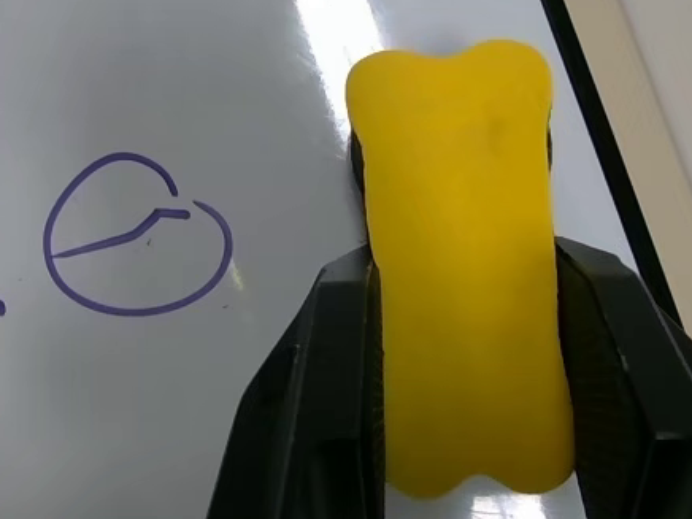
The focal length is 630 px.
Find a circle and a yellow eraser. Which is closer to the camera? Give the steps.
Circle: pixel (138, 234), depth ~ 11.9 cm
Yellow eraser: pixel (462, 259), depth ~ 9.0 cm
Compare the depths: 9.0 < 11.9
Closer to the camera: yellow eraser
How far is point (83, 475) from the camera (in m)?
0.111
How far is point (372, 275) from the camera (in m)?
0.089
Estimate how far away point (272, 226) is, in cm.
12.2
